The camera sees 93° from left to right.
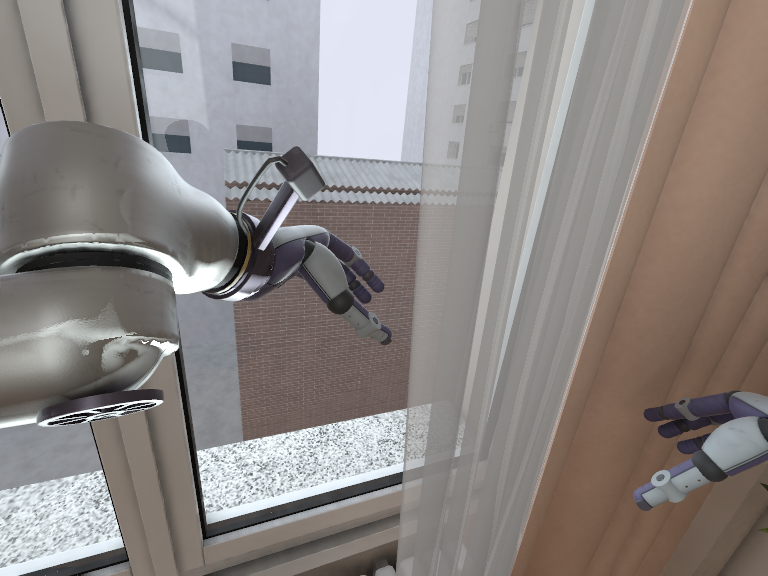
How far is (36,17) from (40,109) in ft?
0.253

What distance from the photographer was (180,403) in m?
0.529

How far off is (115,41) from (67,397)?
375mm

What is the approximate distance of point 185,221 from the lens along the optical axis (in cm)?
19.6

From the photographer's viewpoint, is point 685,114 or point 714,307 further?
point 714,307

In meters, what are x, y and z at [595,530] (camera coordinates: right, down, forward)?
(0.368, 0.422, 0.636)

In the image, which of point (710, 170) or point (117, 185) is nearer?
point (117, 185)

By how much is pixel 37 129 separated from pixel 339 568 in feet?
3.120

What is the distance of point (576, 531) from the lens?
0.632m

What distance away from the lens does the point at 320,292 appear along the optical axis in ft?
1.020

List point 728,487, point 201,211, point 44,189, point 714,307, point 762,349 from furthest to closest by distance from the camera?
point 728,487 → point 762,349 → point 714,307 → point 201,211 → point 44,189

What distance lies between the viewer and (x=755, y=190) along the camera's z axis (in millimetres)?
427

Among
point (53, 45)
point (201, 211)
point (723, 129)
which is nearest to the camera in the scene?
point (201, 211)

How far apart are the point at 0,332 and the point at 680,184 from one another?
0.564m

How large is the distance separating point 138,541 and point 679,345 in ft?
2.866

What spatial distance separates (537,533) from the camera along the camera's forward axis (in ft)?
1.870

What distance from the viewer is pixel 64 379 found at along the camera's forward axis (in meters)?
0.140

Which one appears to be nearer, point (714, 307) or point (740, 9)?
point (740, 9)

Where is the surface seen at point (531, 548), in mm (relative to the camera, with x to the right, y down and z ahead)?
(235, 415, 582)

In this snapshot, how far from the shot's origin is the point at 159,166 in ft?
0.624

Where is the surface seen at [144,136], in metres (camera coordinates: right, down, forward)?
(-0.263, -0.166, 0.401)

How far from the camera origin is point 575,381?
17.35 inches

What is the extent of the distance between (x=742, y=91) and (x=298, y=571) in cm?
101.7
